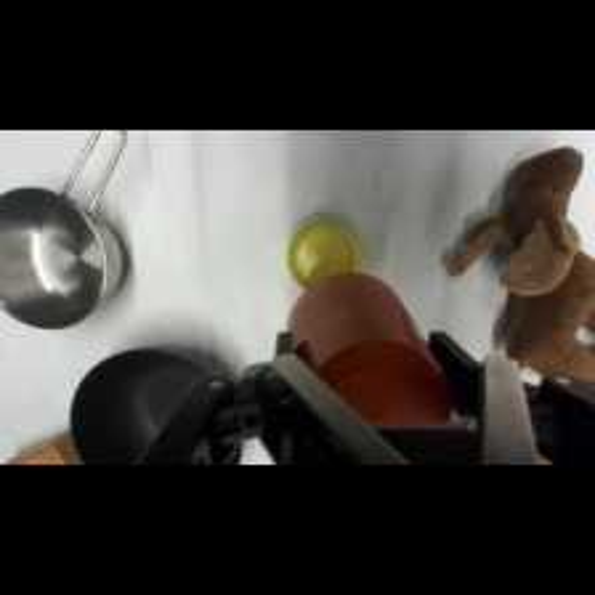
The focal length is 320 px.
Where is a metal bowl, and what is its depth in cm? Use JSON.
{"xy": [54, 256], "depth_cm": 35.2}
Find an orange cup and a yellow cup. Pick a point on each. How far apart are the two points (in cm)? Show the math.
Orange cup: pixel (373, 351), depth ≈ 11.6 cm
Yellow cup: pixel (325, 251), depth ≈ 24.6 cm
Offset in the image plane ≈ 5.8 cm
Depth offset = 24.6 - 11.6 = 13.0 cm
Total distance = √(offset in the image plane² + depth offset²) = √(5.8² + 13.0²) = 14.2 cm
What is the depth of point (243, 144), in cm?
31.5
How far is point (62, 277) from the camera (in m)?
0.356
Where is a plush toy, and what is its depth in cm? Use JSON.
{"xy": [532, 253], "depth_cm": 25.5}
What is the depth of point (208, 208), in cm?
32.9
